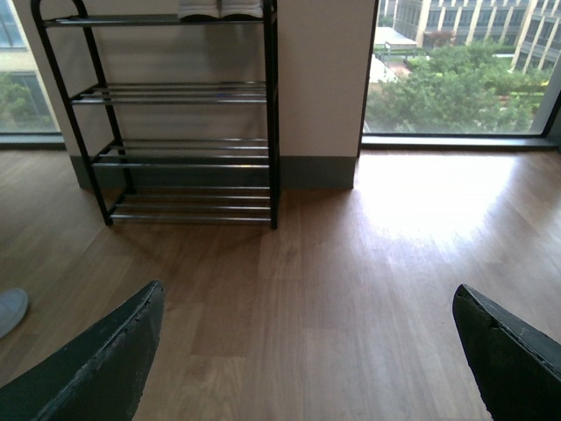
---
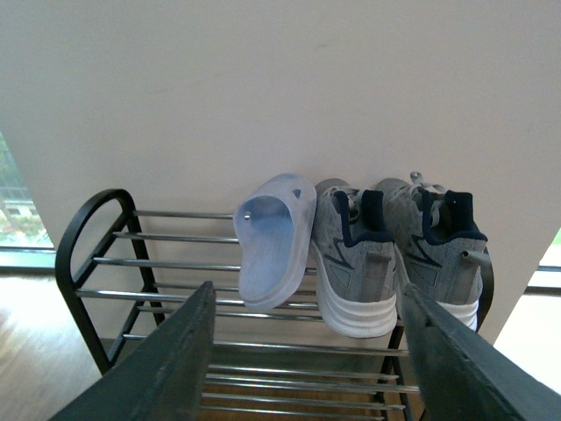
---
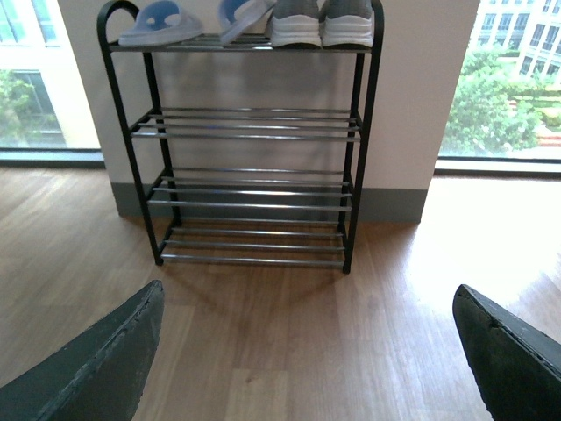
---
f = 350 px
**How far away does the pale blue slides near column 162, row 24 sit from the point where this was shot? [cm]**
~62.5 cm

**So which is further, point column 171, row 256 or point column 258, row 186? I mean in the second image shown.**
point column 171, row 256

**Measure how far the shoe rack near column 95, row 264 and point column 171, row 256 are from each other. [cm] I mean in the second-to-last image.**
~19.0 cm

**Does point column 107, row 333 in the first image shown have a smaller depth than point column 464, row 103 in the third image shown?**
yes

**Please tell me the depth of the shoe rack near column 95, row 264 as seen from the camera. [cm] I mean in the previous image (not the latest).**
~47.2 cm

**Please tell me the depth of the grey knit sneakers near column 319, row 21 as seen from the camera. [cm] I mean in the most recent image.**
~57.7 cm

